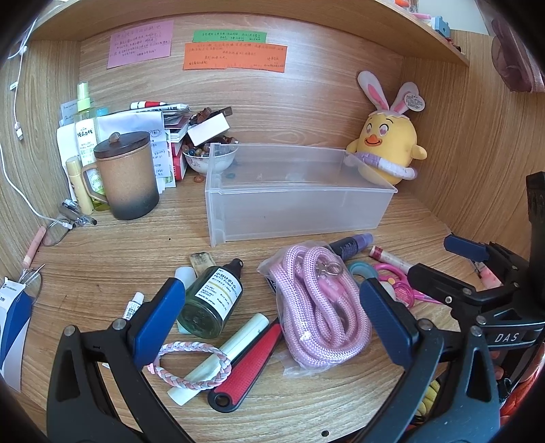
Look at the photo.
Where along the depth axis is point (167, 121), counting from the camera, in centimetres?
29 cm.
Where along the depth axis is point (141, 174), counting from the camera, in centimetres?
24 cm.
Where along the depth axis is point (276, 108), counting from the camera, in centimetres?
41 cm.
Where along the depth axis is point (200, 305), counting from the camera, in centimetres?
13 cm.
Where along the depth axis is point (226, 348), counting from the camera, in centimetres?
14 cm.
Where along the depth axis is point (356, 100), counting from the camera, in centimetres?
43 cm.
